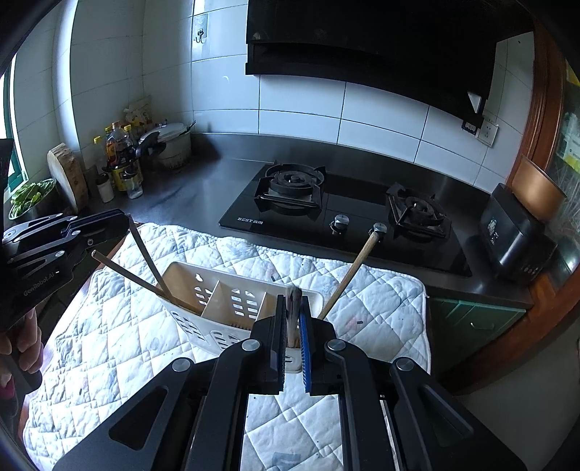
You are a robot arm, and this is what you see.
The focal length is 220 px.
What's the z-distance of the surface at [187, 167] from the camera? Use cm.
~87 cm
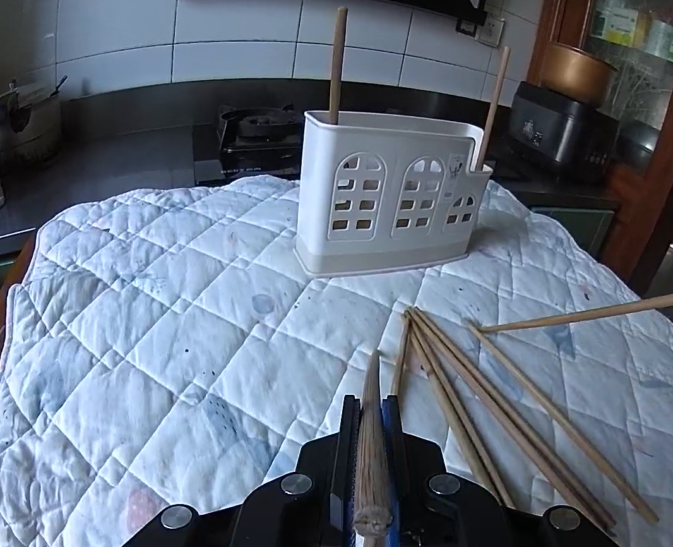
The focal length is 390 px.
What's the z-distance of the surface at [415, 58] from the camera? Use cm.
~107 cm
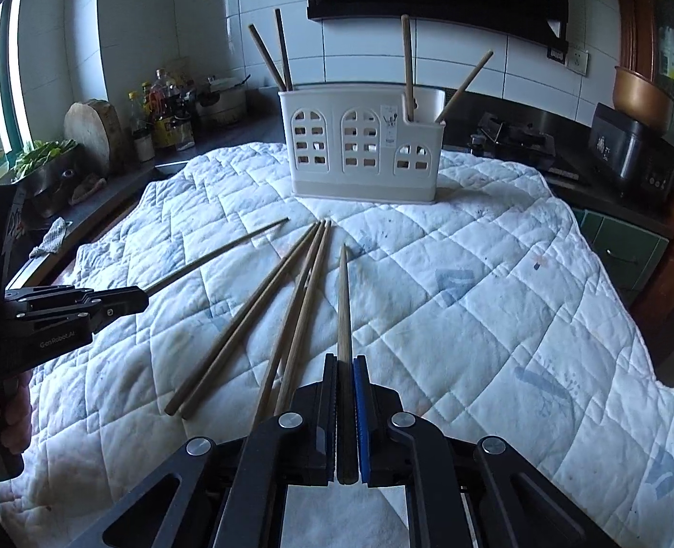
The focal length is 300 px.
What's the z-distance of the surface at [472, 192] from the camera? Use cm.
~39 cm
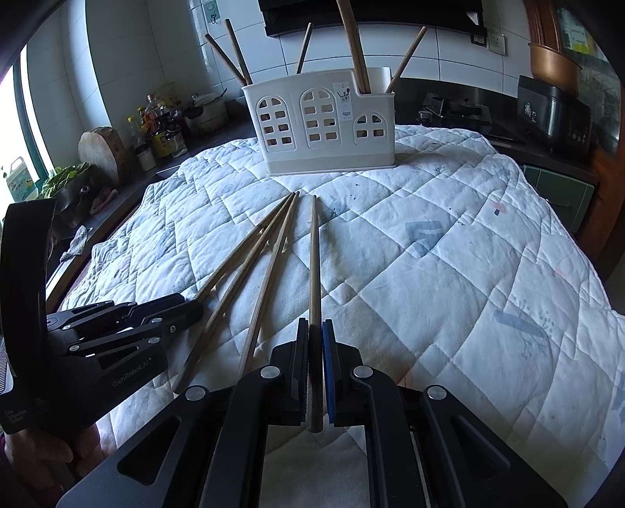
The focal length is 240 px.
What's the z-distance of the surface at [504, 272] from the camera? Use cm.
~16 cm
